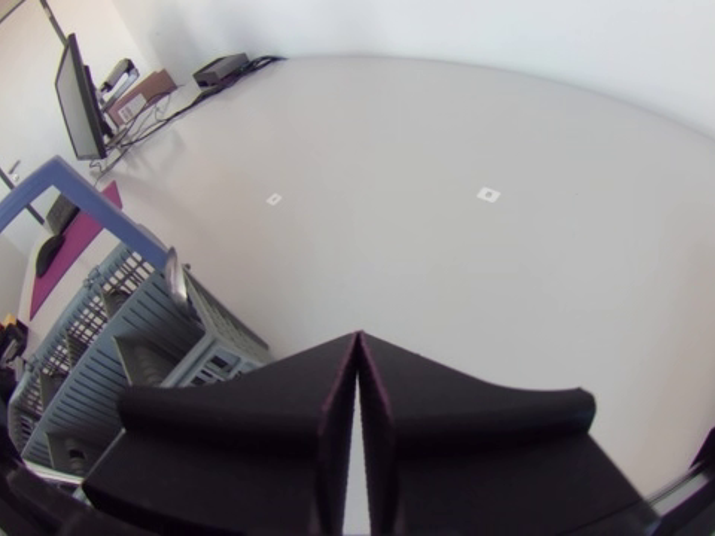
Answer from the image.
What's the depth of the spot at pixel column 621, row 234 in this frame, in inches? It's 8 inches away.
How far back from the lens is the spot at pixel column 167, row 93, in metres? Close to 1.21 metres.
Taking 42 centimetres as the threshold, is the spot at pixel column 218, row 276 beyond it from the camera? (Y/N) N.
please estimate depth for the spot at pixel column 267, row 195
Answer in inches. About 15 inches from the camera.
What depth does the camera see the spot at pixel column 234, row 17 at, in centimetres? The spot at pixel column 234, row 17 sits about 78 centimetres away.
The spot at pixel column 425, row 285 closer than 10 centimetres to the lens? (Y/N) N.
